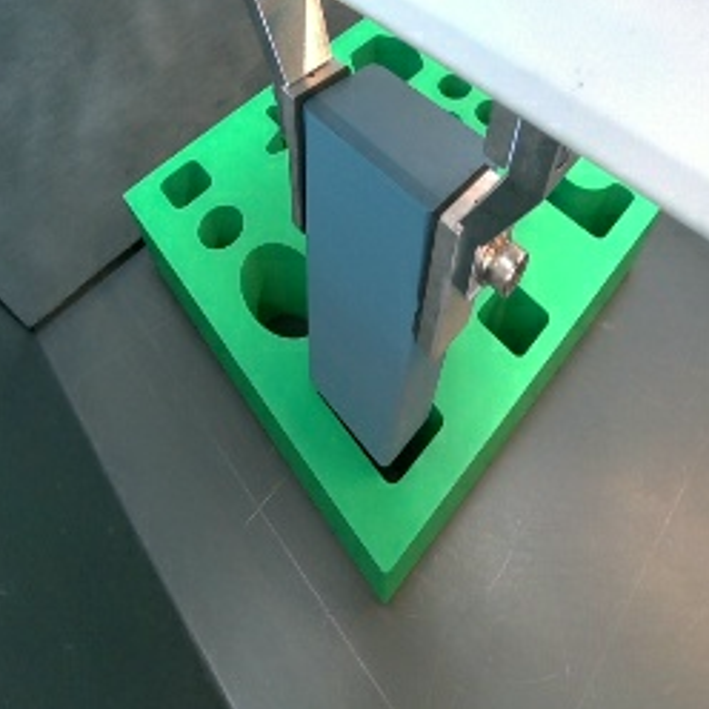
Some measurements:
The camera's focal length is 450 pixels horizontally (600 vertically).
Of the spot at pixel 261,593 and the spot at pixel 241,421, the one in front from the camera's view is the spot at pixel 261,593.
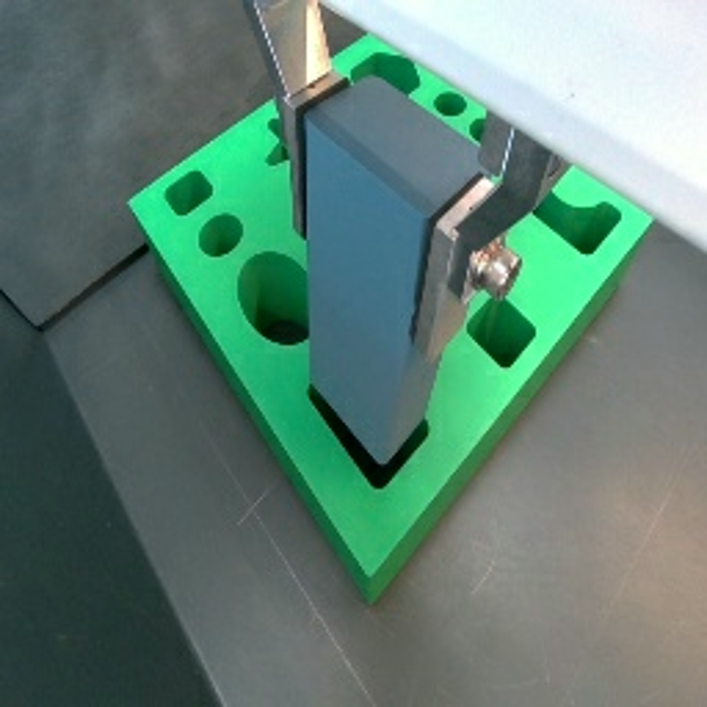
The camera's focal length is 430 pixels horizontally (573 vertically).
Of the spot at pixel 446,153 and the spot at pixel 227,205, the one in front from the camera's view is the spot at pixel 446,153.
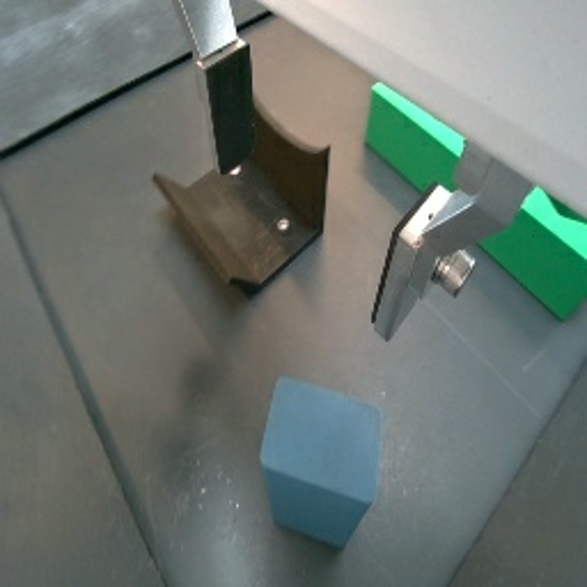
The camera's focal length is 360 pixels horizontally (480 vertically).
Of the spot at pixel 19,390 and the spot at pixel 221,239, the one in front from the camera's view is the spot at pixel 19,390.
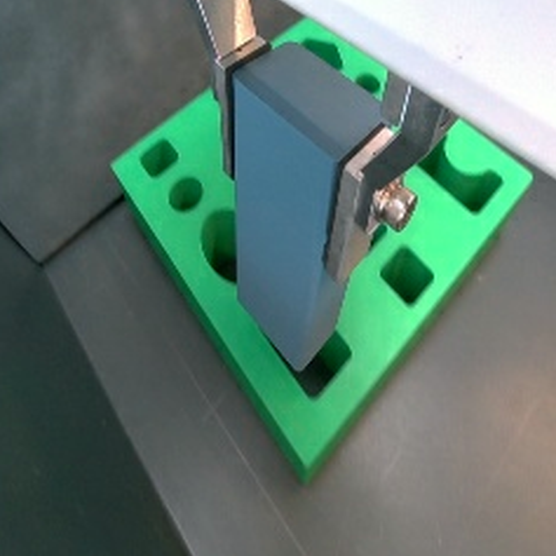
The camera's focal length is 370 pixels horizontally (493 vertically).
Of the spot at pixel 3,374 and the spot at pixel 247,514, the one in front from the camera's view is the spot at pixel 3,374.
